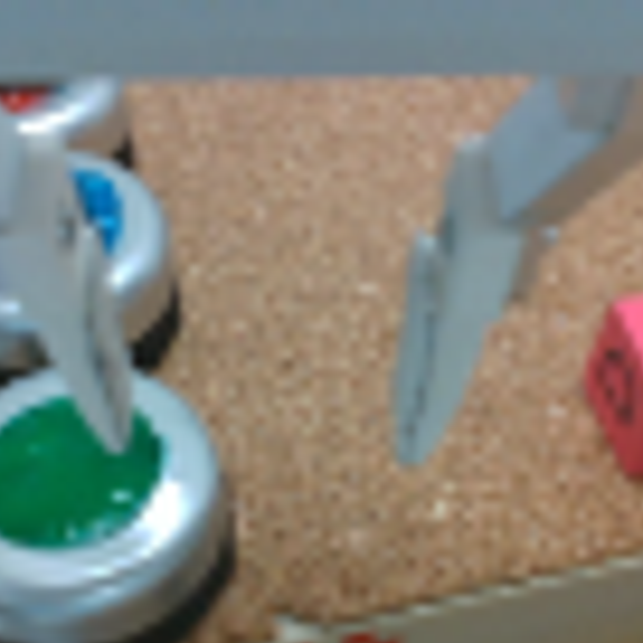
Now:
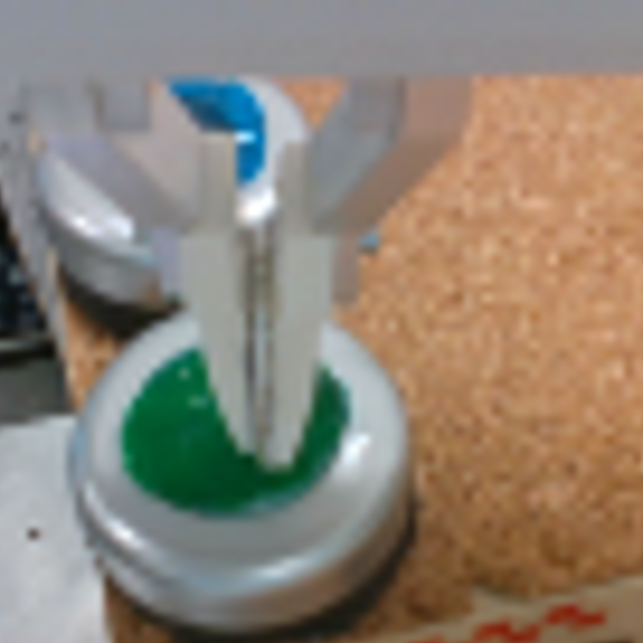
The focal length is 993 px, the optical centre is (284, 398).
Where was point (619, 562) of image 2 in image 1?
[404, 594]
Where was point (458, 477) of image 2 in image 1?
[274, 522]
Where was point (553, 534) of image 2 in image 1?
[349, 570]
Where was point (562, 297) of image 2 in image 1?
[380, 368]
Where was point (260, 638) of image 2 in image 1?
out of view
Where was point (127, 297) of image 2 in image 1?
out of view
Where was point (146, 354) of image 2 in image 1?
out of view
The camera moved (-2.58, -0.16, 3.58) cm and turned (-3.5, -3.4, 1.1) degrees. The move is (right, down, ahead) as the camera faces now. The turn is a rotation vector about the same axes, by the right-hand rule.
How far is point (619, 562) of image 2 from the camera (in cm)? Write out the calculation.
Same point in image 1: (404, 594)
Lens distortion: small
With the camera's turn undone = (404, 594) rotated by (3.5, 3.4, -1.1) degrees = (466, 530)
Parallax in x = 466 − 619 = -153 px
Pixels from centre = 466 − 284 = 182 px
Depth = (focal length × move right − pixels from centre × move ahead) ÷ parallax = (993 × (-2.58) − 182 × 3.58) ÷ (-153) = (-2561.94 − 651.56) ÷ (-153) = -3213.5 ÷ (-153) = 21.0 cm
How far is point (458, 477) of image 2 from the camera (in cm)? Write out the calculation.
Same point in image 1: (274, 522)
Lens distortion: small
With the camera's turn undone = (274, 522) rotated by (3.5, 3.4, -1.1) degrees = (335, 460)
Parallax in x = 335 − 458 = -123 px
Pixels from centre = 335 − 284 = 51 px
Depth = (focal length × move right − pixels from centre × move ahead) ÷ parallax = (993 × (-2.58) − 51 × 3.58) ÷ (-123) = (-2561.94 − 182.58) ÷ (-123) = -2744.52 ÷ (-123) = 22.3 cm
